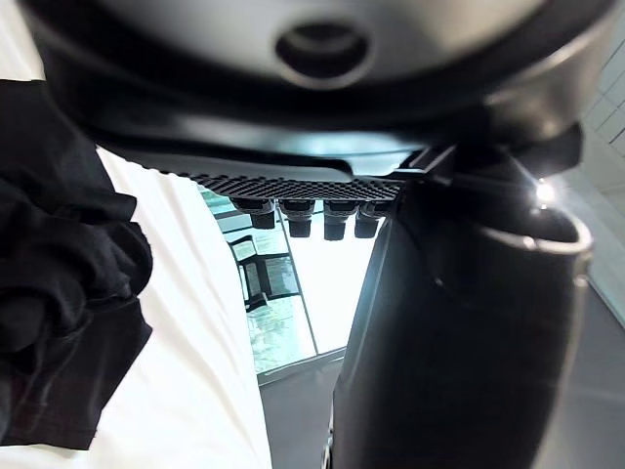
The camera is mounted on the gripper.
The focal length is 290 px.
**how far the point at (511, 210) from the black cloth @ (59, 294)
Measure in m.**
0.243

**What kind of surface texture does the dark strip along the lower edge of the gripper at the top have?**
It has a fine, bumpy, ridged texture.

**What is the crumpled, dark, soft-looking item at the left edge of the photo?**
It is a piece of black cloth, possibly a garment.

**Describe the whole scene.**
Black gripper parts fill much of the top and right of the view, close to the camera. On the left, a crumpled black cloth lies on a white surface. Behind them are bright glass panes, a dark frame-like shape and grey surfaces.

**Give me the range from the camera to the point at (395, 301). Measure in m.**
0.058

**How far is the black cloth @ (59, 294) from me, looking through this camera (m)?**
0.183

